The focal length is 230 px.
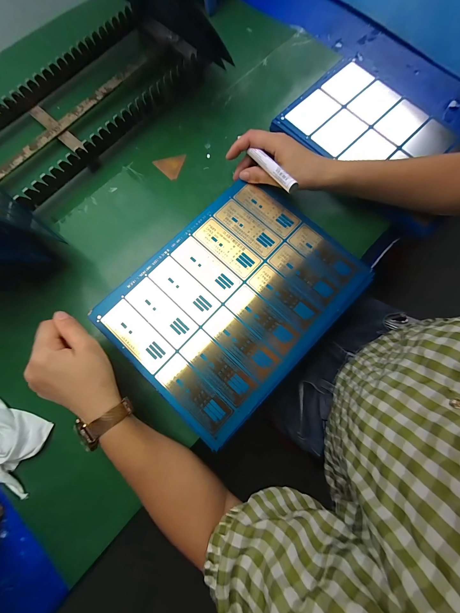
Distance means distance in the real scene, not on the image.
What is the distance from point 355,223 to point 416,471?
0.313 metres

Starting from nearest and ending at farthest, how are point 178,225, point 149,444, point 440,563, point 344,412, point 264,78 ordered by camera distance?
point 440,563 < point 149,444 < point 344,412 < point 178,225 < point 264,78

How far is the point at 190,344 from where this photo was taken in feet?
0.968

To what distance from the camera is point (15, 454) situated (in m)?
0.278

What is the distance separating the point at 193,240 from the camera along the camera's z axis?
324 millimetres

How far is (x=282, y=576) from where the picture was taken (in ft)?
0.585

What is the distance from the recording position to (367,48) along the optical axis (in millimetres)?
438

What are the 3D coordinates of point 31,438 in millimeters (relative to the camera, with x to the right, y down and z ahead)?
(-244, 162, 287)

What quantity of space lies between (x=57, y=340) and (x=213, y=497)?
0.238 meters

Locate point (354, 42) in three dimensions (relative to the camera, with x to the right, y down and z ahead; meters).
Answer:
(0.235, -0.497, 0.441)

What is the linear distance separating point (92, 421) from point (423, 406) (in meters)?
0.301

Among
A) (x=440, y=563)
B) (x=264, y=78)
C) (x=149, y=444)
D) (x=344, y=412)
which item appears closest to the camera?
(x=440, y=563)

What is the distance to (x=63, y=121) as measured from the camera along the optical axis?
0.373m

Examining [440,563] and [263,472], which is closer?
[440,563]

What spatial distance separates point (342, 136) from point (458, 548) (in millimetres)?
547

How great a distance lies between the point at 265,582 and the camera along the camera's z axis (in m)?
0.182

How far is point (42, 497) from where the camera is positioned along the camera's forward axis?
285mm

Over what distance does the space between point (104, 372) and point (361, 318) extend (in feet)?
1.352

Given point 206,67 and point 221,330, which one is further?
point 206,67

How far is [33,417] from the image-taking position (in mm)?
299

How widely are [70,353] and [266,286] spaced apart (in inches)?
9.13

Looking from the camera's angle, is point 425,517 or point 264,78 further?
point 264,78

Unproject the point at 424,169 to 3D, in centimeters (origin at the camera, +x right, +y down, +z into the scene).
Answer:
(23.6, -16.5, 28.3)
